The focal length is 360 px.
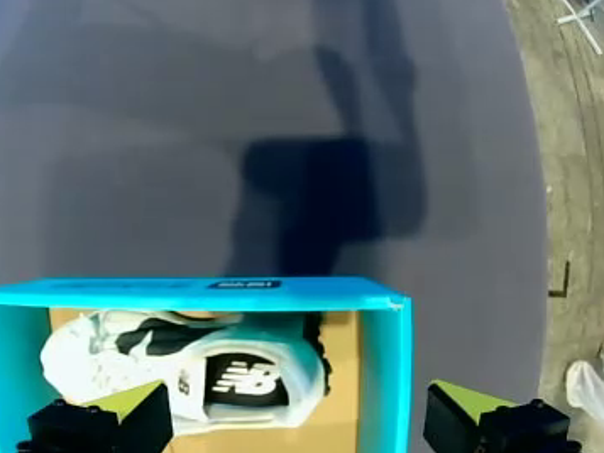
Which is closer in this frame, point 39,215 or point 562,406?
point 39,215

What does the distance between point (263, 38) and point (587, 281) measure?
61.14 inches

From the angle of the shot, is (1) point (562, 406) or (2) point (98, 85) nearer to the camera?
(2) point (98, 85)

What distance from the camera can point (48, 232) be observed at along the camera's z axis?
348mm

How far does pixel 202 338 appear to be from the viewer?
0.262 metres

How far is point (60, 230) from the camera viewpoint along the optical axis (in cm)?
34.8

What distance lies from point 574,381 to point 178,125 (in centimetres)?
170.4

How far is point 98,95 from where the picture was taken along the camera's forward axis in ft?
1.178

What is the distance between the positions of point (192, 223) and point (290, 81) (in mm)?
182

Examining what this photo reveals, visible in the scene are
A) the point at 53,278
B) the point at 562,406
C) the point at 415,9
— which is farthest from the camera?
the point at 562,406

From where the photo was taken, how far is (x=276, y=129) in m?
0.359

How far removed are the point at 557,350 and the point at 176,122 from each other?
5.073 ft

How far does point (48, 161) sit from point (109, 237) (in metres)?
0.137

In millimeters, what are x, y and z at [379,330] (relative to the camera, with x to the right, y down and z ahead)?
(61, 81, 266)

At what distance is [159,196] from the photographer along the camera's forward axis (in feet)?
1.156

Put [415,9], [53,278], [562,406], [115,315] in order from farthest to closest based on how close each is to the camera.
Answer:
[562,406]
[415,9]
[53,278]
[115,315]

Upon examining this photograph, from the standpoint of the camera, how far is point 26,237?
347mm

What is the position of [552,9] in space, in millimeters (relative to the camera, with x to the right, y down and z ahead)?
(1252, -1127, 1222)

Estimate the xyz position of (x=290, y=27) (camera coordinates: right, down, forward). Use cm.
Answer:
(-1.3, -23.0, 36.8)

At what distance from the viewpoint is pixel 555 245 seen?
1.160 meters

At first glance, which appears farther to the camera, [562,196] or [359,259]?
[562,196]

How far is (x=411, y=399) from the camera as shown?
34.4 cm

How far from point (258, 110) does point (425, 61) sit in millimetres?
202
